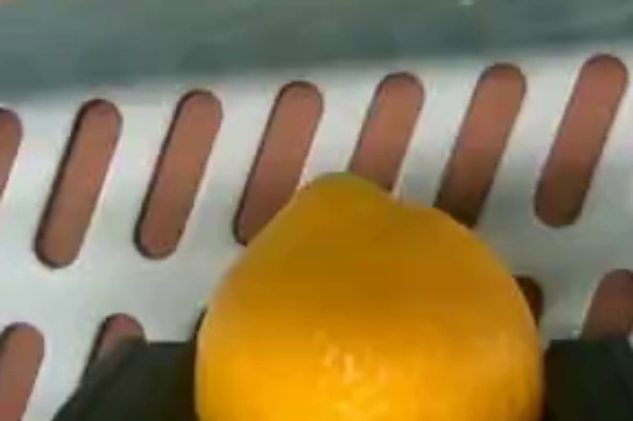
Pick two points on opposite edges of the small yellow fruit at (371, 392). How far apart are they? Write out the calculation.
Actual span ≈ 5.1 cm
Opposite edges: (195, 392), (543, 392)
Span in pixels = 543 − 195 = 348 px
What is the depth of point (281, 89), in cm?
18.4
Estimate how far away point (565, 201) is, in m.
0.184
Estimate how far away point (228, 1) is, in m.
0.174
